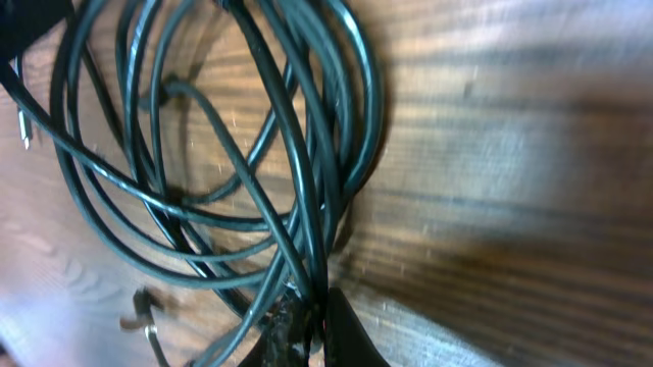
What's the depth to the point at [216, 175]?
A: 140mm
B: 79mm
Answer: A
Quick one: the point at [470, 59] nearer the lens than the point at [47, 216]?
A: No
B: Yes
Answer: B
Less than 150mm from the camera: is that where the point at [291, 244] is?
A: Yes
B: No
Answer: A
